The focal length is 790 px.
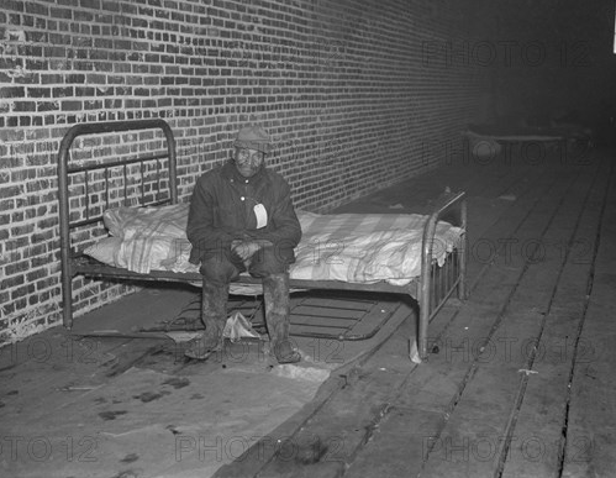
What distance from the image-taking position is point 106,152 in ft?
19.2

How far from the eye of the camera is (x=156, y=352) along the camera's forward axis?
4.90m

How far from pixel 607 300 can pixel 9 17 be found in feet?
15.9

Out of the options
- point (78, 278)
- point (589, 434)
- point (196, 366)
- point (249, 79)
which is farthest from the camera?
point (249, 79)

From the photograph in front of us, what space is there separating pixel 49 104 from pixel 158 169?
1.52 meters

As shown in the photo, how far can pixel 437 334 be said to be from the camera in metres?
5.44

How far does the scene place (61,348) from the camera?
4.97m

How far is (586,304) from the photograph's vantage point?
6222 mm

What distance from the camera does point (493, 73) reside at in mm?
23839

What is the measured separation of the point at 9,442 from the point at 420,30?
12939mm

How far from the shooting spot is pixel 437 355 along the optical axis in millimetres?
4989

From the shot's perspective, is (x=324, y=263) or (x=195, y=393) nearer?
(x=195, y=393)

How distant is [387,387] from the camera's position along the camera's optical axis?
4423mm

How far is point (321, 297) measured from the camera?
6.42 meters

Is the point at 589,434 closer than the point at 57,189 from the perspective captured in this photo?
Yes

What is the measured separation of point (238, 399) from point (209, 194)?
1374 millimetres

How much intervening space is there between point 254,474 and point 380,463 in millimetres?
555

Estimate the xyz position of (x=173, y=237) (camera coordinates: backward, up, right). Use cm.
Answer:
(-532, 1, -91)

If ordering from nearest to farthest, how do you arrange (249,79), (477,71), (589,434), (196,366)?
(589,434)
(196,366)
(249,79)
(477,71)

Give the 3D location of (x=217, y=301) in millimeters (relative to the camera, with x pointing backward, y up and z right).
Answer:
(-4909, -391, -559)

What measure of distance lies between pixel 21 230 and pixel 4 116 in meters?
0.73

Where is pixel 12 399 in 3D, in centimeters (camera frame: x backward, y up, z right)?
(-416, -84, -155)
